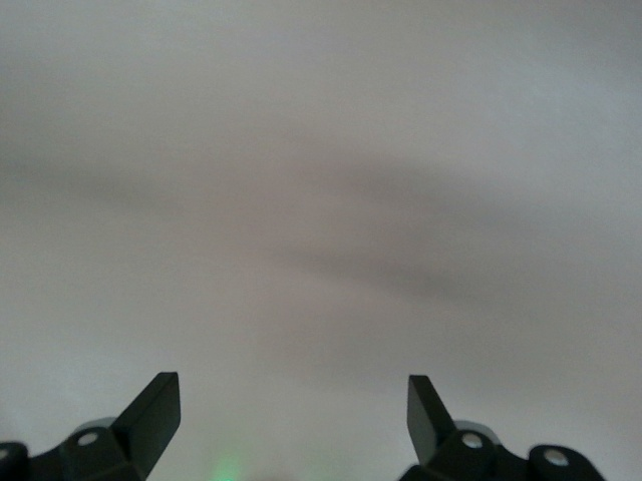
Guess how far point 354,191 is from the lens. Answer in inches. About 17 inches.
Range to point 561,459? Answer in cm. About 9 centimetres.
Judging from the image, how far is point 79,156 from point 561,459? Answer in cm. About 45 centimetres.
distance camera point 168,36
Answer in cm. About 36 centimetres.
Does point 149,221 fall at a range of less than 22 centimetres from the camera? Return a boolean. False
